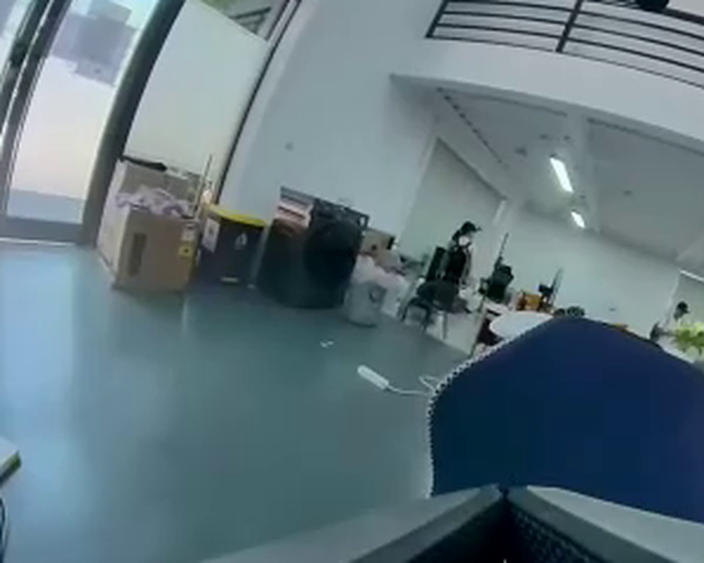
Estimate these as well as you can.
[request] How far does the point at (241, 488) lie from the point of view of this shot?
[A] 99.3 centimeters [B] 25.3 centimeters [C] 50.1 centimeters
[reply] [A] 99.3 centimeters
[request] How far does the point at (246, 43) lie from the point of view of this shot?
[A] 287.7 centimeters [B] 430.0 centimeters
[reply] [A] 287.7 centimeters
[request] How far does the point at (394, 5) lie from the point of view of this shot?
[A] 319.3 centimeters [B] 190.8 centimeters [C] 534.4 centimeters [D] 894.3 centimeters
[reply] [A] 319.3 centimeters
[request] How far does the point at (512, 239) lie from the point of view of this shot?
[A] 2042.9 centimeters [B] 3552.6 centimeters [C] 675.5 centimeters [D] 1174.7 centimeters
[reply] [C] 675.5 centimeters
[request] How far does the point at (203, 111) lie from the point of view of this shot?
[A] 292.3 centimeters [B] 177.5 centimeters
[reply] [A] 292.3 centimeters
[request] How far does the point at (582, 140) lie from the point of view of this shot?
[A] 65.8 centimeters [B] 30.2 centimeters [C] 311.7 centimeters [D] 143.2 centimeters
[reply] [C] 311.7 centimeters
